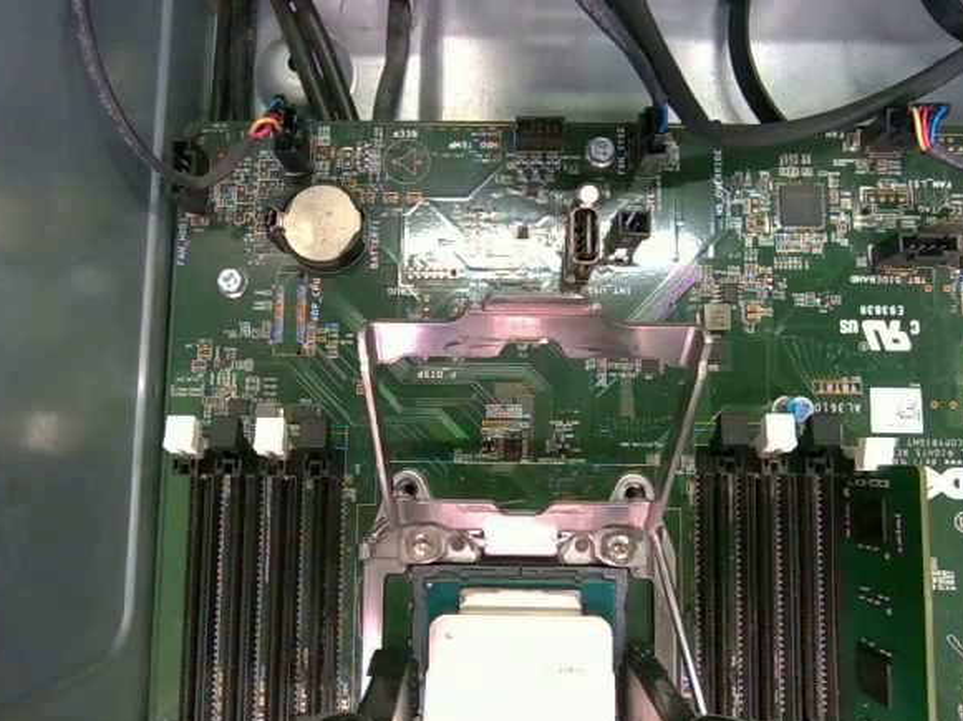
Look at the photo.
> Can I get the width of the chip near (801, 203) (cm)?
1.2 centimetres
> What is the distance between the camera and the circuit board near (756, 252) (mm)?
168 millimetres
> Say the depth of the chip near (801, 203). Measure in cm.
16.8 centimetres
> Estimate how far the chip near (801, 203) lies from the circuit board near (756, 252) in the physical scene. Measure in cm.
1.8 centimetres
